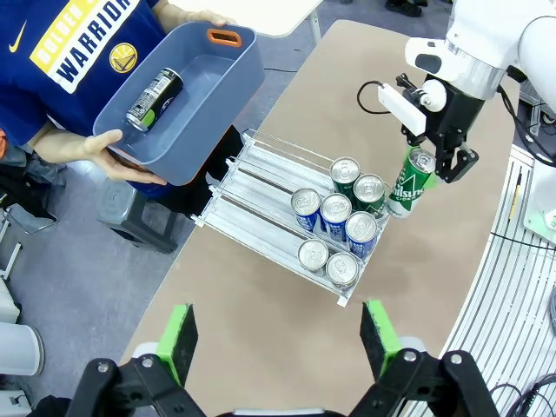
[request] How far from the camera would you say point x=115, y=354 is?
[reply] 1.56 m
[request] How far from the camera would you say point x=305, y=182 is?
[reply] 0.68 m
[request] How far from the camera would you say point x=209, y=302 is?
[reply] 0.64 m
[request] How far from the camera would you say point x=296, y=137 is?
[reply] 0.73 m
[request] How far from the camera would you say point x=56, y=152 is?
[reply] 0.49 m
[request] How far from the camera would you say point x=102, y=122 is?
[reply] 0.47 m
